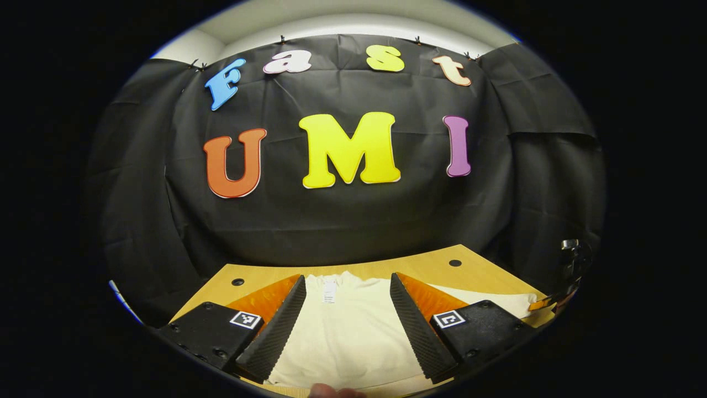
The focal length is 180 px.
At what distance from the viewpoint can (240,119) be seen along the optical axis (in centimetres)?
53.2

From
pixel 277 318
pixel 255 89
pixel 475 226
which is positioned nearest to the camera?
pixel 277 318

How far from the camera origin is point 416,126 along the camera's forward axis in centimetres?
58.9

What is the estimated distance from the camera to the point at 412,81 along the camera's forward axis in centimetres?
55.5

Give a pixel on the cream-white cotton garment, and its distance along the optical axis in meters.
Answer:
[348,331], 0.278 meters

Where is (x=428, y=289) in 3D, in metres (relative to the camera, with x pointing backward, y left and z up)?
(-0.104, -0.055, -0.070)

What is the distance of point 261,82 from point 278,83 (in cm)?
9.3

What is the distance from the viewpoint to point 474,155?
635 millimetres

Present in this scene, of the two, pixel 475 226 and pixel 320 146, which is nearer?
pixel 320 146

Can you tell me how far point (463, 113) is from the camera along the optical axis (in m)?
0.59

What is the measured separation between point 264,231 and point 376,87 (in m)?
0.77

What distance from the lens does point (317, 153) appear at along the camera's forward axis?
567mm

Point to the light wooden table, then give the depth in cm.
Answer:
[431, 266], 55.9 cm

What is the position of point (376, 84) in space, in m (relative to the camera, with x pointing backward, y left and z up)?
(-0.549, -0.097, 0.532)

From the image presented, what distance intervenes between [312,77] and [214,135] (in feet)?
1.60

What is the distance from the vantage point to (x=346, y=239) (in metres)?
0.64

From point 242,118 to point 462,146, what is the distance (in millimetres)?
920

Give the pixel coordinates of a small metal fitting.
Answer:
(569, 244)

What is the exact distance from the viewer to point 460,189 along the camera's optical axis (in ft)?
2.16

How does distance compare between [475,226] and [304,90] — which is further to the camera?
[475,226]
